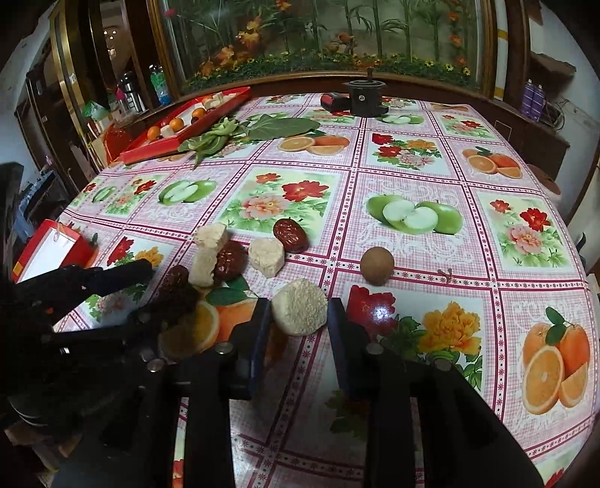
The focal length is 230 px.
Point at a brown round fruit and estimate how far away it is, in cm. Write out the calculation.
Position in the image: (378, 259)
Edges: (364, 278), (390, 252)
Apparent span = √((390 - 364)² + (278 - 252)²) = 37 px
Actual span ≈ 1.9 cm
Distance from the camera = focal length × actual span / apparent span = 230 × 1.9 / 37 = 11.8 cm
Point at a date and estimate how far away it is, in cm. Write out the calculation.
Position in the image: (288, 231)
Edges: (282, 242), (302, 228)
Apparent span = √((302 - 282)² + (242 - 228)²) = 24 px
Actual span ≈ 1.5 cm
Distance from the camera = focal length × actual span / apparent span = 230 × 1.5 / 24 = 14.4 cm
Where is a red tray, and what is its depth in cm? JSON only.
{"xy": [140, 149], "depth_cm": 29.0}
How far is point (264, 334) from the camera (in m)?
0.09
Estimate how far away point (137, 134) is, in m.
0.97
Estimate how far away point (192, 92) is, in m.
0.94
